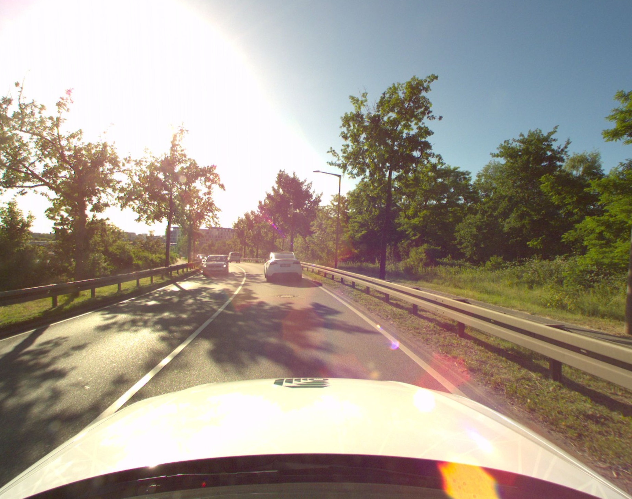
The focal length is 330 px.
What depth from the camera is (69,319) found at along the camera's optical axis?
25.0ft

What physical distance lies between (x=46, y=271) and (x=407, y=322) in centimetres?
1734

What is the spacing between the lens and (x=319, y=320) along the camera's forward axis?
746 cm

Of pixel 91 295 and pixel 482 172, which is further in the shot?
pixel 482 172

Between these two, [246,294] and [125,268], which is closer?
[246,294]

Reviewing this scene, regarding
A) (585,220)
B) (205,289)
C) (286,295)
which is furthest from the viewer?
(585,220)

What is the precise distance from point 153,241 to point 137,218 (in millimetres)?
29787

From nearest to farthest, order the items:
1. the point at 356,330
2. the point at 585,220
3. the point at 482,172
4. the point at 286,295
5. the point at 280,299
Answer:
1. the point at 356,330
2. the point at 280,299
3. the point at 286,295
4. the point at 585,220
5. the point at 482,172

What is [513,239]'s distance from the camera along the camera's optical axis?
2242 cm

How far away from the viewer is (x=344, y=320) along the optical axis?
7403 mm

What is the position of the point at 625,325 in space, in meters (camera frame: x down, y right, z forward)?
(1.46, 6.00, 6.85)

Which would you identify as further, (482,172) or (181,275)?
(482,172)

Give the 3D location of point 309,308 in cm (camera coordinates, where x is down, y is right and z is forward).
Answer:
(159, -19, 911)

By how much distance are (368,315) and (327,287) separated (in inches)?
250

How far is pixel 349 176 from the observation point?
12837 millimetres

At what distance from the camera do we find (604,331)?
714 centimetres

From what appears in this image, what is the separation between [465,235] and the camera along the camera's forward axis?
1052 inches

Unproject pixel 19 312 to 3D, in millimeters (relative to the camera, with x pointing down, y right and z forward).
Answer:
(1564, -7468, 7943)

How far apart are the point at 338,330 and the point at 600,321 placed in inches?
248

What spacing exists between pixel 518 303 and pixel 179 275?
18655mm

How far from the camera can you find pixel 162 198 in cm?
1948

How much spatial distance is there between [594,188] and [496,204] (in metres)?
9.77

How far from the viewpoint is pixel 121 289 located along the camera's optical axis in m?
12.9
